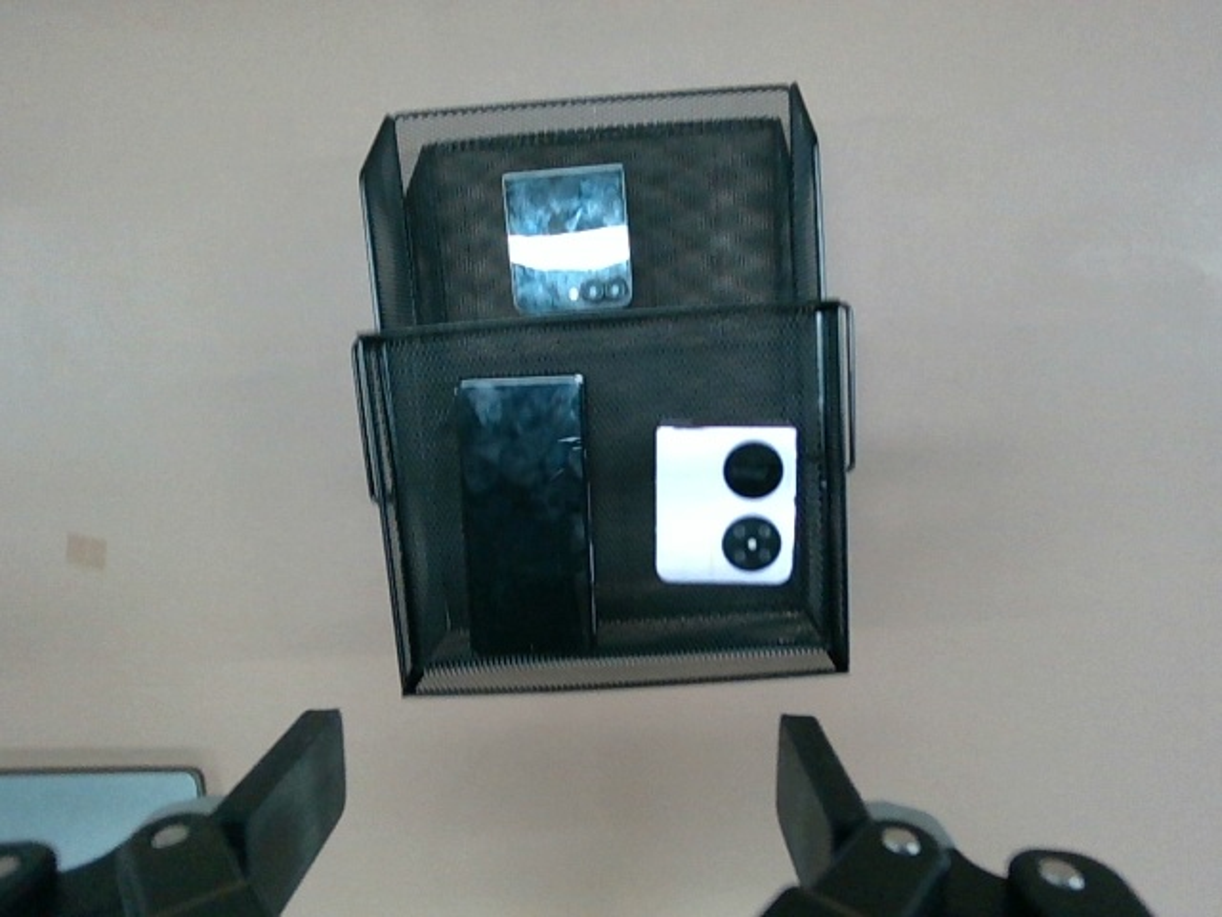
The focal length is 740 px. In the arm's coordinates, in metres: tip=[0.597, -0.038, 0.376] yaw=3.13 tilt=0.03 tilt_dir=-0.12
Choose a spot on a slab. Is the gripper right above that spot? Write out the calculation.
Slab: pixel (526, 511)
Going straight down, the gripper lands at: (612, 485)
Offset right in the picture ~ -0.045 m
Offset up in the picture ~ 0.005 m (as if seen from straight overhead; perspective puts the point's pixel below the landing spot)
Picture right, in the arm's axes = (cos(yaw), sin(yaw)) = (cos(3.13), sin(3.13)) = (-1.000, 0.012)
Picture up, in the arm's axes = (-sin(yaw), cos(yaw)) = (-0.012, -1.000)
Move = offset right * picture right + offset up * picture up = -0.045 * (-1.000, 0.012) + 0.005 * (-0.012, -1.000) = (0.045, -0.006) m
Goal = tip + move = (0.597, -0.038) + (0.045, -0.006) = (0.642, -0.044) m
Distance to move = sqrt(0.045**2 + (-0.006)**2) = 0.045 m
Lined up (within 0.02 m)? 0.045 >= 0.02, so no
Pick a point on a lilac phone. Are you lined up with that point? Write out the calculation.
Lilac phone: pixel (724, 503)
Going straight down, the gripper lands at: (612, 485)
Offset right in the picture ~ 0.064 m
Offset up in the picture ~ 0.010 m (as if seen from straight overhead; perspective puts the point's pixel below the landing spot)
Picture right, in the arm's axes = (cos(yaw), sin(yaw)) = (cos(3.13), sin(3.13)) = (-1.000, 0.012)
Picture up, in the arm's axes = (-sin(yaw), cos(yaw)) = (-0.012, -1.000)
Move = offset right * picture right + offset up * picture up = 0.064 * (-1.000, 0.012) + 0.010 * (-0.012, -1.000) = (-0.064, -0.009) m
Goal = tip + move = (0.597, -0.038) + (-0.064, -0.009) = (0.533, -0.047) m
Distance to move = sqrt((-0.064)**2 + (-0.009)**2) = 0.065 m
Lined up (within 0.02 m)? 0.065 >= 0.02, so no
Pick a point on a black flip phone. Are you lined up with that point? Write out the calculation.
Black flip phone: pixel (566, 239)
Going straight down, the gripper lands at: (612, 485)
Offset right in the picture ~ -0.024 m
Offset up in the picture ~ 0.162 m
Picture right, in the arm's axes = (cos(yaw), sin(yaw)) = (cos(3.13), sin(3.13)) = (-1.000, 0.012)
Picture up, in the arm's axes = (-sin(yaw), cos(yaw)) = (-0.012, -1.000)
Move = offset right * picture right + offset up * picture up = -0.024 * (-1.000, 0.012) + 0.162 * (-0.012, -1.000) = (0.022, -0.162) m
Goal = tip + move = (0.597, -0.038) + (0.022, -0.162) = (0.619, -0.200) m
Distance to move = sqrt(0.022**2 + (-0.162)**2) = 0.163 m
Lined up (within 0.02 m)? 0.163 >= 0.02, so no
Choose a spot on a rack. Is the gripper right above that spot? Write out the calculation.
Rack: pixel (821, 402)
Going straight down, the gripper lands at: (612, 485)
Offset right in the picture ~ 0.119 m
Offset up in the picture ~ 0.062 m
Picture right, in the arm's axes = (cos(yaw), sin(yaw)) = (cos(3.13), sin(3.13)) = (-1.000, 0.012)
Picture up, in the arm's axes = (-sin(yaw), cos(yaw)) = (-0.012, -1.000)
Move = offset right * picture right + offset up * picture up = 0.119 * (-1.000, 0.012) + 0.062 * (-0.012, -1.000) = (-0.120, -0.061) m
Goal = tip + move = (0.597, -0.038) + (-0.120, -0.061) = (0.477, -0.099) m
Distance to move = sqrt((-0.120)**2 + (-0.061)**2) = 0.135 m
Lined up (within 0.02 m)? 0.135 >= 0.02, so no
